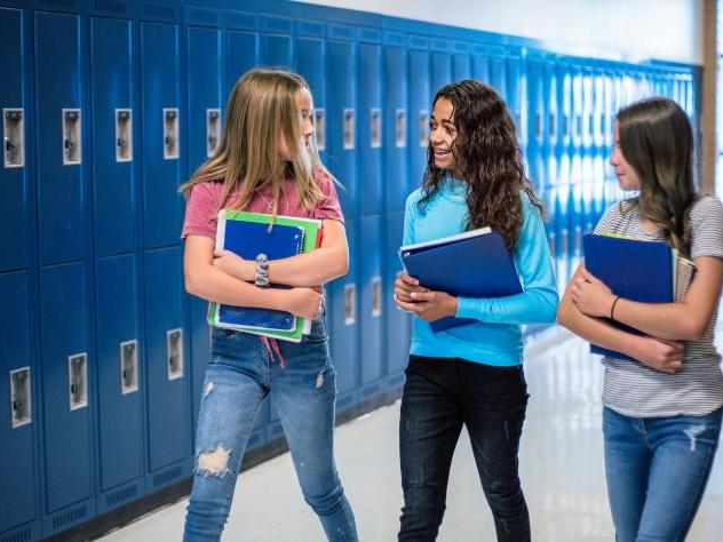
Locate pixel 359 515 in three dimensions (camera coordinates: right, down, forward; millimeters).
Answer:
(-6, 833, 4403)

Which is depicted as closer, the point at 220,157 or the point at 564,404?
the point at 220,157

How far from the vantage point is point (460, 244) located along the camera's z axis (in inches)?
107

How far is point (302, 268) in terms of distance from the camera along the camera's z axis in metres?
2.90

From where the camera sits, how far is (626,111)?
261 cm

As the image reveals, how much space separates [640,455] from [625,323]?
0.90ft

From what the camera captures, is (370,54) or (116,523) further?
(370,54)

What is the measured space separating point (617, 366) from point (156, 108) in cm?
235

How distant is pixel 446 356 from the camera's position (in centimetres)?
291

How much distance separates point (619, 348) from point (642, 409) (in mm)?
133

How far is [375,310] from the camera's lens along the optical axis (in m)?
6.24

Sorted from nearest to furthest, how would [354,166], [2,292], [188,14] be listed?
[2,292], [188,14], [354,166]

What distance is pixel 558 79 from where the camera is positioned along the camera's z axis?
8.73 metres

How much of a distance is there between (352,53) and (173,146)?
152 centimetres

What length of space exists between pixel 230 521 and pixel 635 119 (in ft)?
7.67

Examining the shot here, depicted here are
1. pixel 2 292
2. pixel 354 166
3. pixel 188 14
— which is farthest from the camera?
pixel 354 166

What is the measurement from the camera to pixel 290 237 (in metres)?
2.92

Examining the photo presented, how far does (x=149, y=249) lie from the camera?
4.48 m

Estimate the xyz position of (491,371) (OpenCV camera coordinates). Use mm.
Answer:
(291, 224, 2883)

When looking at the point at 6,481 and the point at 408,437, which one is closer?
the point at 408,437

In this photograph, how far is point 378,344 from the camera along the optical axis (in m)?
6.27

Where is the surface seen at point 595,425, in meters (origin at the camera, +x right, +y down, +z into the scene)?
(1.05, 0.69, 5.76)

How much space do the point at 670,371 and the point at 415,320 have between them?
0.67m
